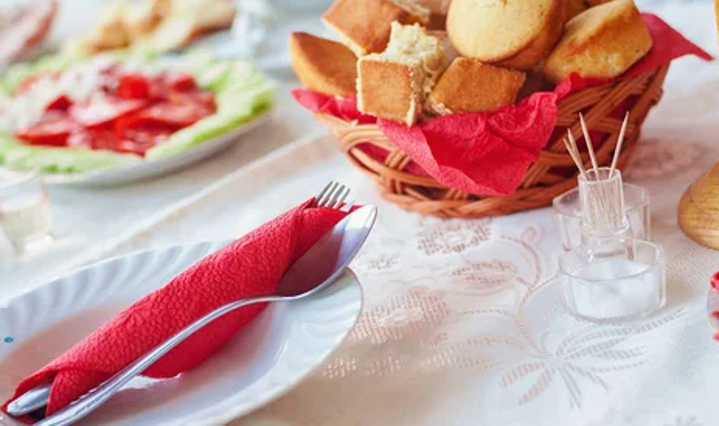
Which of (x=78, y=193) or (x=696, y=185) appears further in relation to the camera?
(x=78, y=193)

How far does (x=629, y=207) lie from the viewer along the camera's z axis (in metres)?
0.81

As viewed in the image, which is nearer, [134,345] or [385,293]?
[134,345]

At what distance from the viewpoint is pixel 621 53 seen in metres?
0.86

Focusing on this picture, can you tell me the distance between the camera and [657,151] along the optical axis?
1011 mm

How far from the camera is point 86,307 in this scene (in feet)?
2.73

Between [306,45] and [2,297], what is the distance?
406 mm

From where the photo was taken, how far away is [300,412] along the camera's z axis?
2.33ft

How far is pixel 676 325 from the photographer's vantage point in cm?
71

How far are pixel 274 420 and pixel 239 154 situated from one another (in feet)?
2.06

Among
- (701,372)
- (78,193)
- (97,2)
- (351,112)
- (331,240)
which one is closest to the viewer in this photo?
(701,372)

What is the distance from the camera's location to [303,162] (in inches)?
46.9

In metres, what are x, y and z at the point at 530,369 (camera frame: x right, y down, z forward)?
(0.12, 0.11, 0.70)

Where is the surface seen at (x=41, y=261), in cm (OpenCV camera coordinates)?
(-35, 5, 107)

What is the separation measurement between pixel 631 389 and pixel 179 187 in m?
0.71

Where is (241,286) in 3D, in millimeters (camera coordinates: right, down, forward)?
(-90, 56, 745)

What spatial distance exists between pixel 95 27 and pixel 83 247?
0.84m

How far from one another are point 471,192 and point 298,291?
21cm

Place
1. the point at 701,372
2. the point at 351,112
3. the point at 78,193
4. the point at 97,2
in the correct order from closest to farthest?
the point at 701,372, the point at 351,112, the point at 78,193, the point at 97,2

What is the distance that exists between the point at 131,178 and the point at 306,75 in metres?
0.35

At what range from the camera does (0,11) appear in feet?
6.74

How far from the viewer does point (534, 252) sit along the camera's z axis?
2.87 feet
